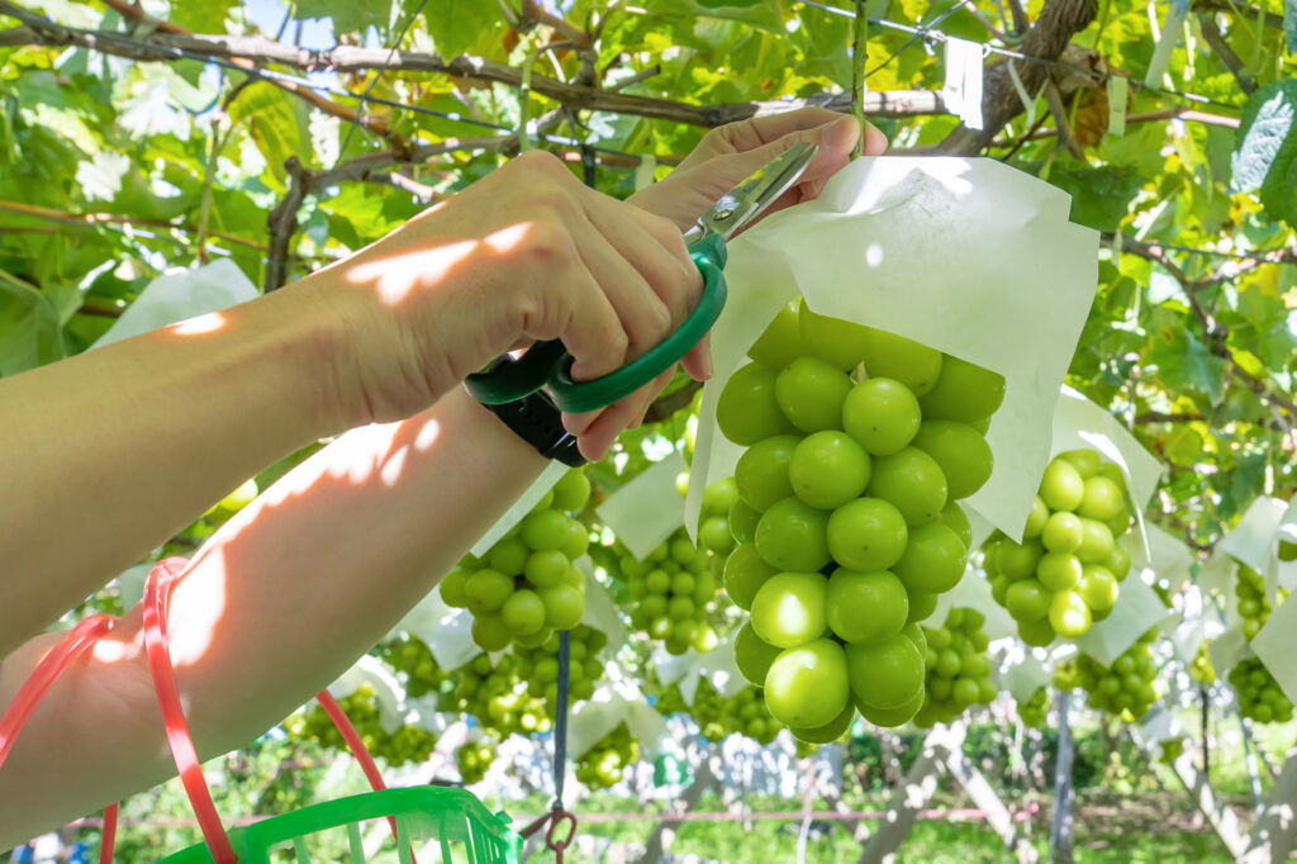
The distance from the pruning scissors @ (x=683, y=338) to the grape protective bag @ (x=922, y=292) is 12.9 cm.
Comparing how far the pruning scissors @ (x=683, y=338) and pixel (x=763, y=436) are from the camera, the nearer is the pruning scissors @ (x=683, y=338).
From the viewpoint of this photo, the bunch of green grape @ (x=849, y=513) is 69.5 cm away.
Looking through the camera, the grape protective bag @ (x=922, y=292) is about 69.9 cm away.
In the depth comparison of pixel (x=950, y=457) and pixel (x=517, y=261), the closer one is pixel (x=517, y=261).
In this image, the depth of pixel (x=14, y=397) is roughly 52.4 cm.
